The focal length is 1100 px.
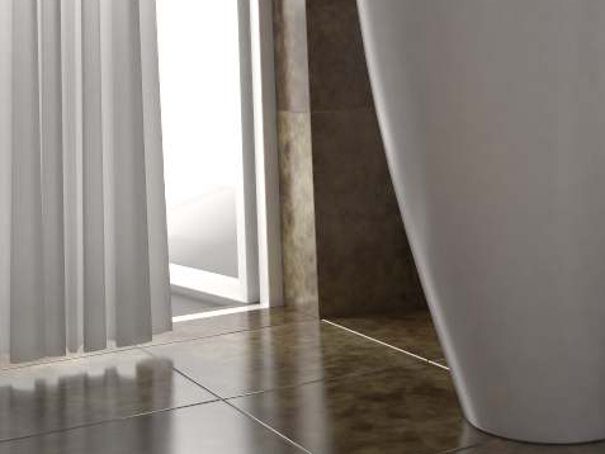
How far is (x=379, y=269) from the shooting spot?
6.94ft

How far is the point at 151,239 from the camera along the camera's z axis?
189 cm

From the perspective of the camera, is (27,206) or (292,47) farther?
(292,47)

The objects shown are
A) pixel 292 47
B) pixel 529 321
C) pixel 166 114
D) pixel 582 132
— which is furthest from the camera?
pixel 166 114

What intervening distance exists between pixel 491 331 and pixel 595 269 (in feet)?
0.47

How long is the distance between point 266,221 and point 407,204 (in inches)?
30.2

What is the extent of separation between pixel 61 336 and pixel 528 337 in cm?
77

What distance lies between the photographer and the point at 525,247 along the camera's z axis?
1.31 metres

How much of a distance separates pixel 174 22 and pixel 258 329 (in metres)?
0.72

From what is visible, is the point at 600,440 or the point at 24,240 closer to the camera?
the point at 600,440

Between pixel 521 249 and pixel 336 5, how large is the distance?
842 mm

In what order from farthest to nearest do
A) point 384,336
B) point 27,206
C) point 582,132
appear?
point 384,336, point 27,206, point 582,132

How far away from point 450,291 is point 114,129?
664 millimetres

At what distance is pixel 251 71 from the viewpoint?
2.17 m

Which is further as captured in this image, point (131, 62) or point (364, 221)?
point (364, 221)

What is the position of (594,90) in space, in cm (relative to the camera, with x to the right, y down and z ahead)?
(33, -15, 125)

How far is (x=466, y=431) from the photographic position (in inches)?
57.3

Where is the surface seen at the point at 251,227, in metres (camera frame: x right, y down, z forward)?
(-0.10, 0.00, 2.21)

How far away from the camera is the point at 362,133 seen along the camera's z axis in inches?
81.5

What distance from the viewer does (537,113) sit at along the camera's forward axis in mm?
1256

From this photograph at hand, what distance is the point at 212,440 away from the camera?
57.5 inches

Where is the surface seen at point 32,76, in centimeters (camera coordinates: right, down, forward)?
(-42, -23, 171)

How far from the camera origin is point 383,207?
2.11 meters
